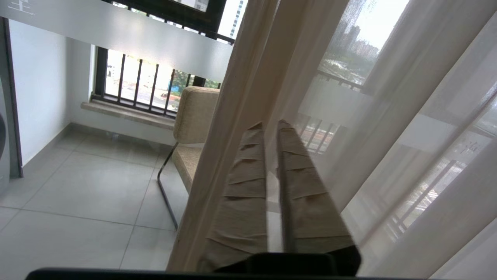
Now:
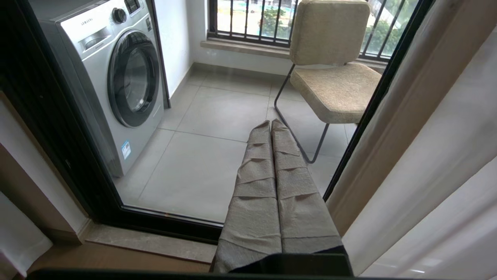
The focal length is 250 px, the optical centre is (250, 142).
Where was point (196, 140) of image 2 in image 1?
[49, 221]
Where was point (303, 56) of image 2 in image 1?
[186, 136]
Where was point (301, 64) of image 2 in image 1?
[183, 143]
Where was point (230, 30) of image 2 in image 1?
[119, 95]
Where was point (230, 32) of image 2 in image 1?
[119, 97]
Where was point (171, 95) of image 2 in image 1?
[26, 161]
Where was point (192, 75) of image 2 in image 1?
[65, 137]
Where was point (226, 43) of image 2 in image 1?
[111, 108]
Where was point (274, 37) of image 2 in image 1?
[165, 109]
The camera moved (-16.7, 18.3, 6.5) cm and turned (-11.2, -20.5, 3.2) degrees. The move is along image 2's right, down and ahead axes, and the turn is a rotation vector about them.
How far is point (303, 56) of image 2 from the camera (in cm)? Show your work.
Same point in image 1: (186, 136)
Lens distortion: small
Corrected for the turn = (186, 136) rotated by (11.2, 20.5, -3.2) degrees = (275, 88)
Shift in y = 88 - 56 = 32 px
Pixels from centre = 88 - 142 = -54 px
Depth = (focal length · move down - pixels from centre · move ahead) / shift = (250 · 18.3 - (-54) · 6.5) / 32 = (4575 - (-351)) / 32 = 4926 / 32 = 153.9 cm
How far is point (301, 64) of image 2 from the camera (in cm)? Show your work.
Same point in image 1: (183, 143)
Lens distortion: small
Corrected for the turn = (183, 143) rotated by (11.2, 20.5, -3.2) degrees = (273, 95)
Shift in y = 95 - 64 = 31 px
Pixels from centre = 95 - 142 = -47 px
Depth = (focal length · move down - pixels from centre · move ahead) / shift = (250 · 18.3 - (-47) · 6.5) / 31 = (4575 - (-305.5)) / 31 = 4880.5 / 31 = 157.4 cm
